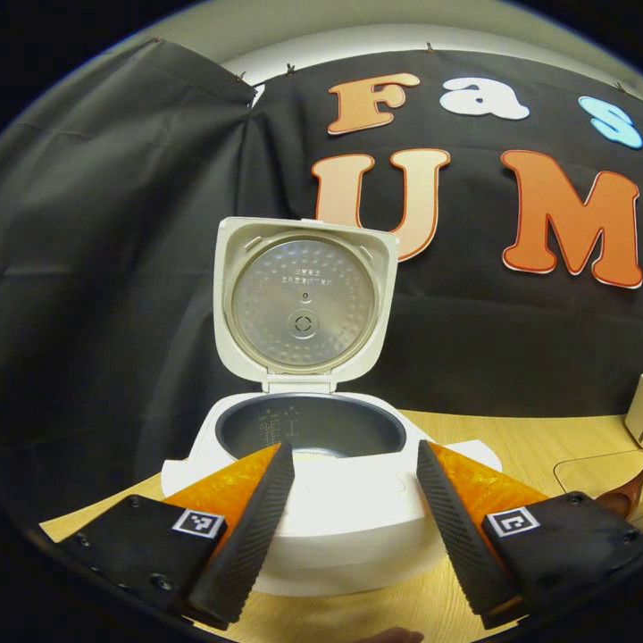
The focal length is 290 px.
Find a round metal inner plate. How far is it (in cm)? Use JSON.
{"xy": [303, 296], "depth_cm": 36.4}
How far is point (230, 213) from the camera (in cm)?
72.2
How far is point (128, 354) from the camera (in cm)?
49.4
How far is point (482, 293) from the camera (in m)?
0.536
